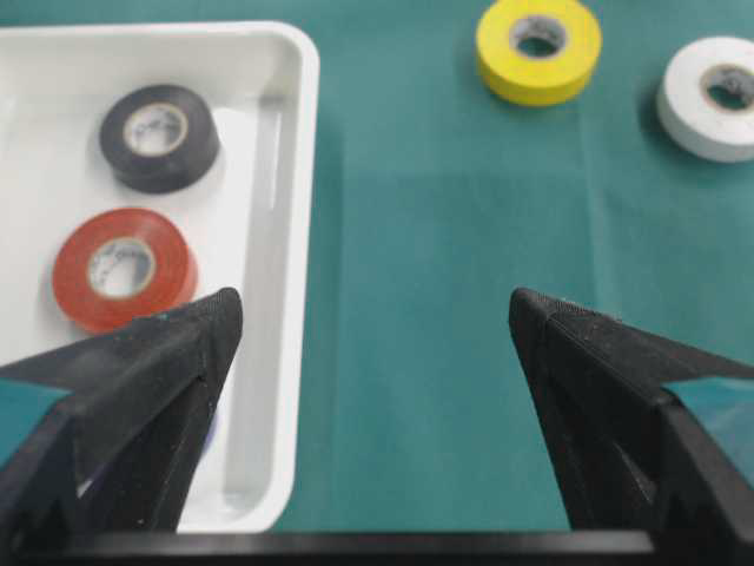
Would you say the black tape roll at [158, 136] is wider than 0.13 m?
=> No.
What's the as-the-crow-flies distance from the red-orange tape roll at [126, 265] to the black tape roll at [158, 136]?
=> 0.088 m
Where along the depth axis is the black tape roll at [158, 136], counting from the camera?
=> Around 0.463 m.
